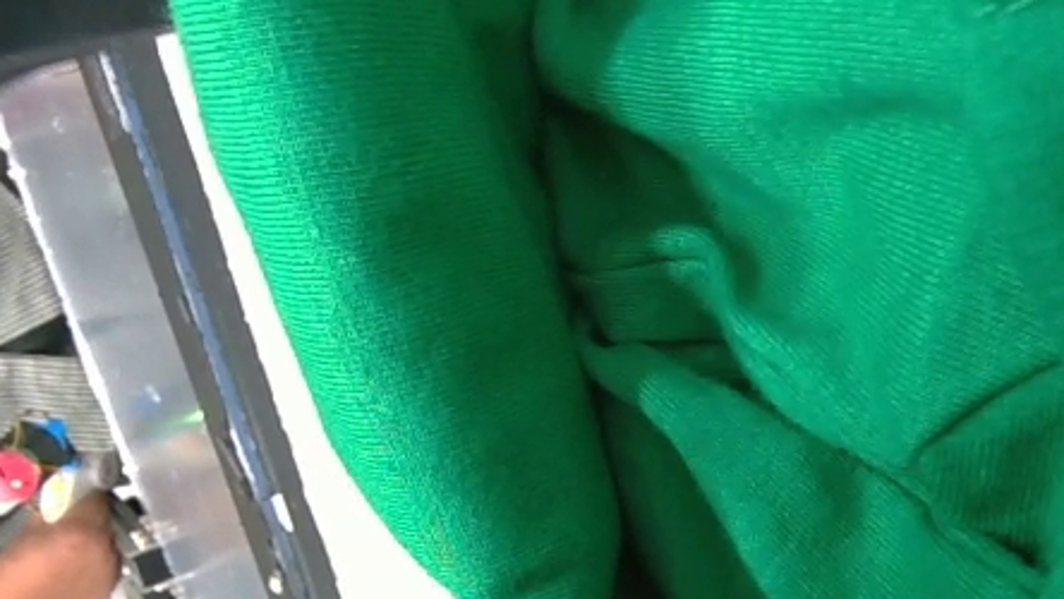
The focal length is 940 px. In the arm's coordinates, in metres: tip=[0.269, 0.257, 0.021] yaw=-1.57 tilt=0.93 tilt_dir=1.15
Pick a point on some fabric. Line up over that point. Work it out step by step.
Fabric: pixel (887, 224)
Going straight down, the gripper lands at: (602, 559)
Gap right in the image ≈ 0.046 m
Gap up in the image ≈ 0.066 m
Image right, in the arm's axes = (cos(yaw), sin(yaw)) = (cos(-1.57), sin(-1.57)) = (0.001, -1.000)
Image up, in the arm's axes = (-sin(yaw), cos(yaw)) = (1.000, 0.001)
Move = gap right × image right + gap up × image up = 0.046 × (0.001, -1.000) + 0.066 × (1.000, 0.001) = (0.066, -0.046) m
New position = tip + move = (0.269, 0.257) + (0.066, -0.046) = (0.335, 0.211) m
Length of the move = √(0.066² + (-0.046)²) = 0.080 m
Lined up before the move (within 0.02 m)? 0.080 ≥ 0.02, so no
